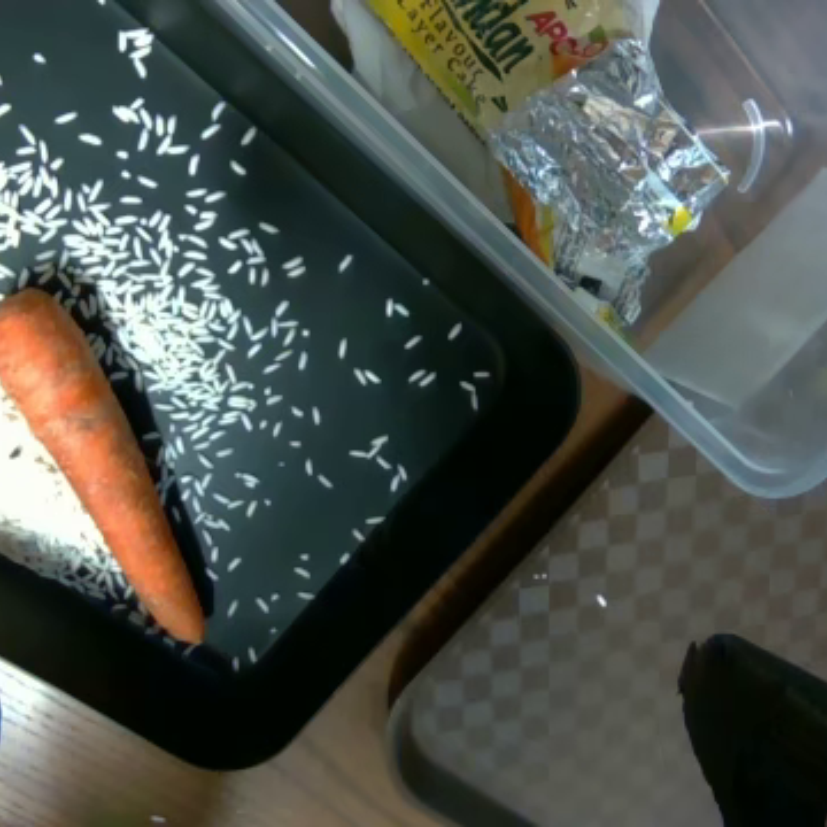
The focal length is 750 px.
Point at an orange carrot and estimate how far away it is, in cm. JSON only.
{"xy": [40, 357], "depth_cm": 21.8}
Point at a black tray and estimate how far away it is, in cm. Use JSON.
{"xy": [223, 715], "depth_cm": 28.3}
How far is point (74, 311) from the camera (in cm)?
24.1
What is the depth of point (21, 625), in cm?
25.2
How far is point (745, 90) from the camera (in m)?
0.252
